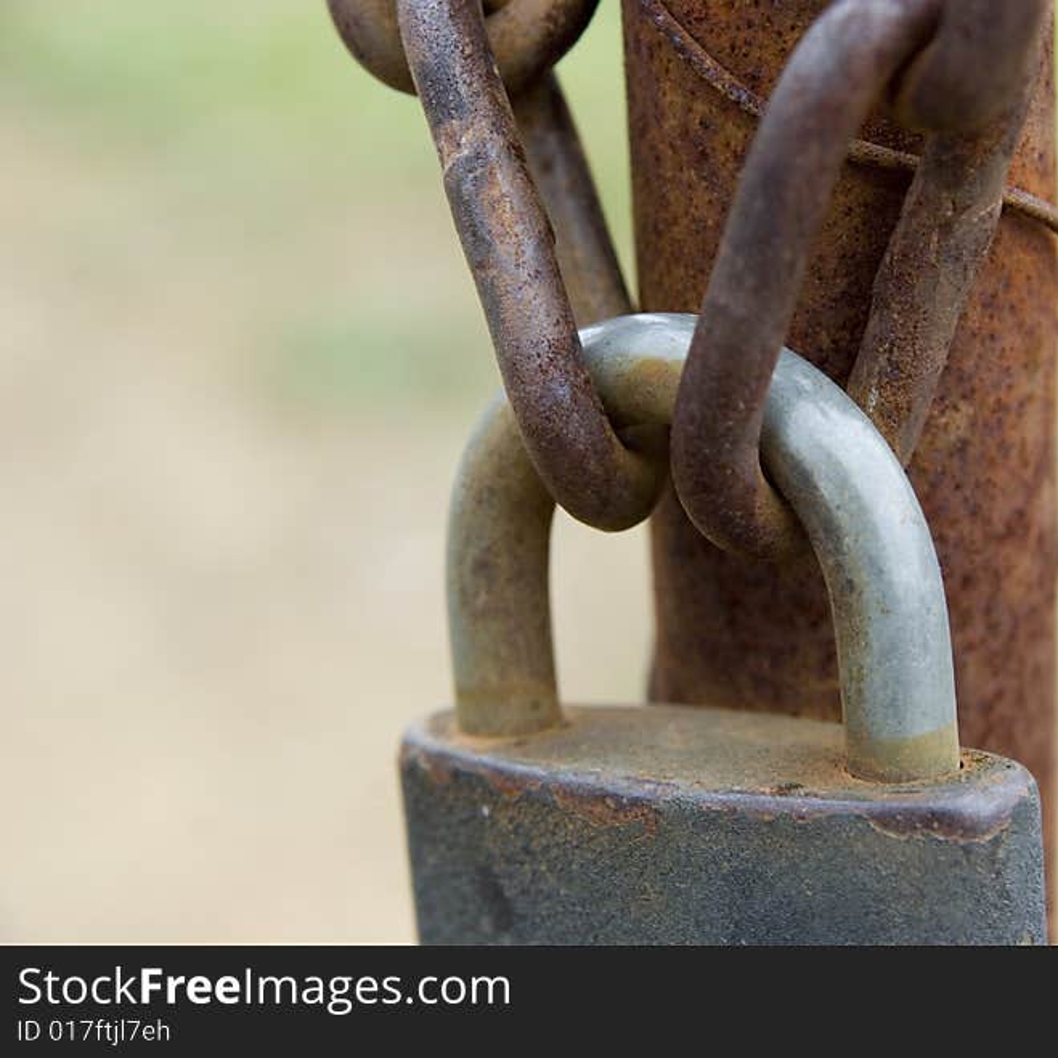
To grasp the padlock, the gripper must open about 48 mm.
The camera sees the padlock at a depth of 203 mm.
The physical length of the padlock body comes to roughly 50 mm.
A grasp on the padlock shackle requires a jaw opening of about 37 mm.
